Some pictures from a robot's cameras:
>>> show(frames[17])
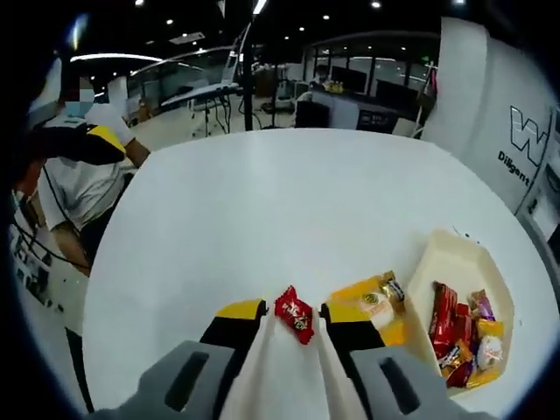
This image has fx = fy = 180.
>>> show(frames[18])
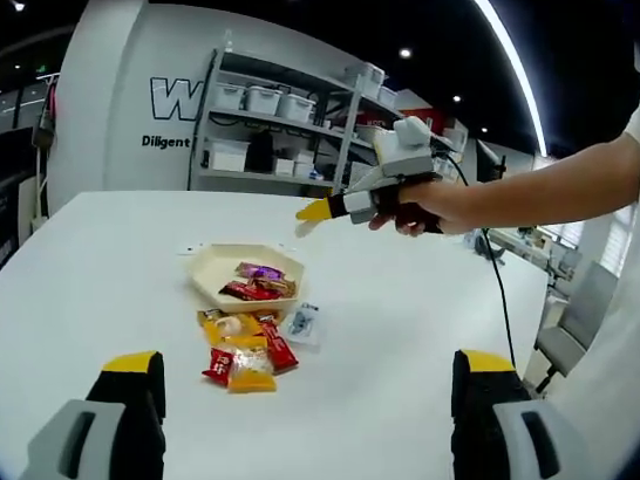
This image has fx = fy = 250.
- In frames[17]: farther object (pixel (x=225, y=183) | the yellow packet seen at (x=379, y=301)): pixel (x=225, y=183)
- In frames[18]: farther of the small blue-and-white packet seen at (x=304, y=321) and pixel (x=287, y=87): pixel (x=287, y=87)
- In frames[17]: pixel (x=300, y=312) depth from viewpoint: 0.136 meters
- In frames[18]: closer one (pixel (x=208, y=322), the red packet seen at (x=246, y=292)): pixel (x=208, y=322)
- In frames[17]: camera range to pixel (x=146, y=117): 3.269 meters
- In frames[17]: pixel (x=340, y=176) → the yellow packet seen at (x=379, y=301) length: 0.232 meters
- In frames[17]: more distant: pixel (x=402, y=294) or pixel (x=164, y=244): pixel (x=164, y=244)
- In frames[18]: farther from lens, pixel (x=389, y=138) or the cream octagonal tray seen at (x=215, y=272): the cream octagonal tray seen at (x=215, y=272)
